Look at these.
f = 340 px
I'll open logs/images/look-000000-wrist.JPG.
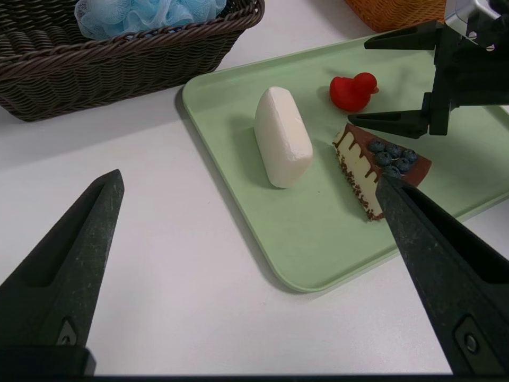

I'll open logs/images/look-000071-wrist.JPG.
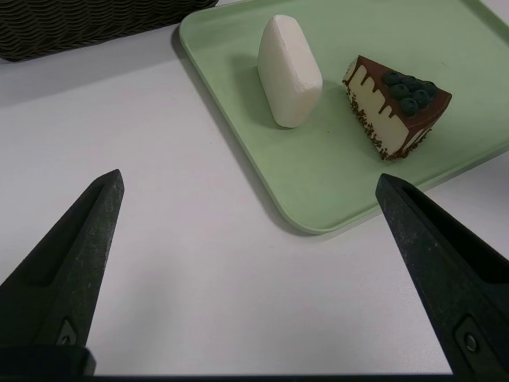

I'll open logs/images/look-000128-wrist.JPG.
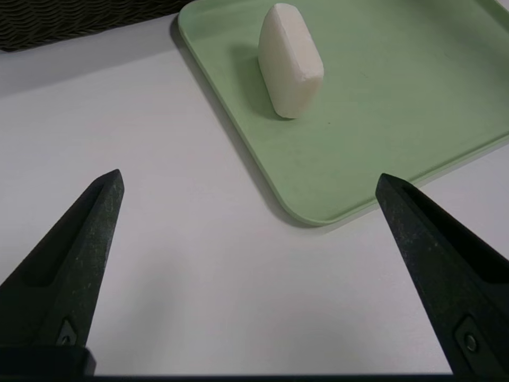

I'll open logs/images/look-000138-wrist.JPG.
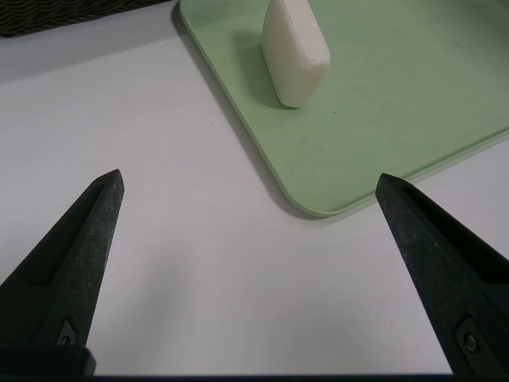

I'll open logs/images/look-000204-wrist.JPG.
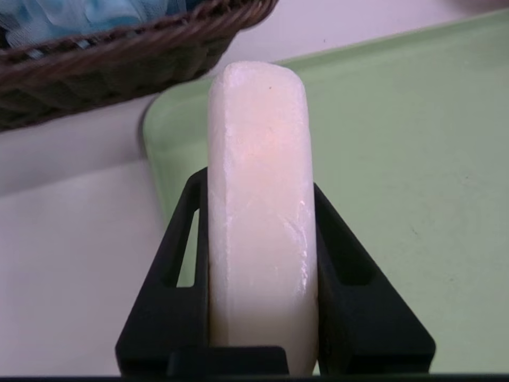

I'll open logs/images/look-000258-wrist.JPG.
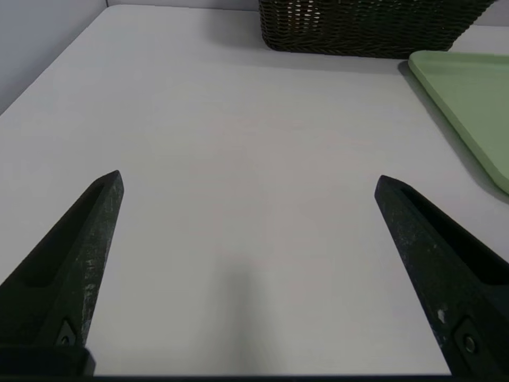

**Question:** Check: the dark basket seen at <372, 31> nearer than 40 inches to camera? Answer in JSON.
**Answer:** {"estimate": true}

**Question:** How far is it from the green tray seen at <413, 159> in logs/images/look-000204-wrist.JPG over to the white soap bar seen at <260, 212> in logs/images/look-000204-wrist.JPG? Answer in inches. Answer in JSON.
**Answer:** {"estimate_in": 7.8}

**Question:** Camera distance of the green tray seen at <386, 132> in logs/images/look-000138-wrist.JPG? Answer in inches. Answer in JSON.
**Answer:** {"estimate_in": 12.6}

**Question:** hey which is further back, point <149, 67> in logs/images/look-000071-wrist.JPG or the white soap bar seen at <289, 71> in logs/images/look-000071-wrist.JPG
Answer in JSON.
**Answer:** {"estimate": "point <149, 67> in logs/images/look-000071-wrist.JPG"}

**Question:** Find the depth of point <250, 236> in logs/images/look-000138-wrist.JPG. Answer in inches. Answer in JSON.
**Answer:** {"estimate_in": 10.1}

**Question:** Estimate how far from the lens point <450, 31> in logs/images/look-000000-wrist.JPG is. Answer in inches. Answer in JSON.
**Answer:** {"estimate_in": 13.4}

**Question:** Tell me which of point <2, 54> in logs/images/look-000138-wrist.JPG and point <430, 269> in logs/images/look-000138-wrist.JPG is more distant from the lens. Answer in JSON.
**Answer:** {"estimate": "point <2, 54> in logs/images/look-000138-wrist.JPG"}

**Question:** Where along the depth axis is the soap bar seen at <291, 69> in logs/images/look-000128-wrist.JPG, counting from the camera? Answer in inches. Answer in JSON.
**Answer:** {"estimate_in": 10.8}

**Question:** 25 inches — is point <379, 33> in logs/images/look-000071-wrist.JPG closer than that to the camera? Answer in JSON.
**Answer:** {"estimate": true}

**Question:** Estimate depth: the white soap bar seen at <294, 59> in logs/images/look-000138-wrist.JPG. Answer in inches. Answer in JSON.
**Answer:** {"estimate_in": 10.6}

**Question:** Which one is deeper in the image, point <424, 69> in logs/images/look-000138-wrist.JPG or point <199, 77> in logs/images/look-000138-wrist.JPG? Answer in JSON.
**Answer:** {"estimate": "point <424, 69> in logs/images/look-000138-wrist.JPG"}

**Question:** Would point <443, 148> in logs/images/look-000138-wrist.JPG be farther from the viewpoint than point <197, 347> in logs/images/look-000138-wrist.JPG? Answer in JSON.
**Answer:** {"estimate": true}

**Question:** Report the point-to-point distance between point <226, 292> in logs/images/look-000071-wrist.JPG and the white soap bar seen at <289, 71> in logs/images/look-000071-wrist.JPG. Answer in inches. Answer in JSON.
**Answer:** {"estimate_in": 7.1}

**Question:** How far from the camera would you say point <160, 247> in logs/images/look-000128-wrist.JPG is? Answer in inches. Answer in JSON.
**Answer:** {"estimate_in": 9.8}

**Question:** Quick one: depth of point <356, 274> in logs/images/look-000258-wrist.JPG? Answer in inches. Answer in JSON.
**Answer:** {"estimate_in": 8.3}

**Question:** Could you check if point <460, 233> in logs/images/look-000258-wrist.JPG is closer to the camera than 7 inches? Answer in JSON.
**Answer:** {"estimate": true}

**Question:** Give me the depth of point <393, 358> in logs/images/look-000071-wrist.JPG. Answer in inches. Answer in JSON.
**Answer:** {"estimate_in": 10.0}

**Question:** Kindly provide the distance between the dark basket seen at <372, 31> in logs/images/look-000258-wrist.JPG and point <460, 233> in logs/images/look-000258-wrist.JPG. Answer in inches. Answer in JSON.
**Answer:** {"estimate_in": 15.7}

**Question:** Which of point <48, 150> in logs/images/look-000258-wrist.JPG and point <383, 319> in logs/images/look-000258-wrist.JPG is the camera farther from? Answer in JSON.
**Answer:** {"estimate": "point <48, 150> in logs/images/look-000258-wrist.JPG"}

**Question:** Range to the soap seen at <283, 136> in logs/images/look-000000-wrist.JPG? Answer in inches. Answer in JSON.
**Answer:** {"estimate_in": 12.2}

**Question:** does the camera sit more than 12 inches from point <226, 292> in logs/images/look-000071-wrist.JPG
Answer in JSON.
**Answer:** {"estimate": false}

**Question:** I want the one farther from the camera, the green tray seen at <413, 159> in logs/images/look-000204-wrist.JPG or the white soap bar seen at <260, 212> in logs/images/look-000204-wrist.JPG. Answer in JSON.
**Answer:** {"estimate": "green tray"}

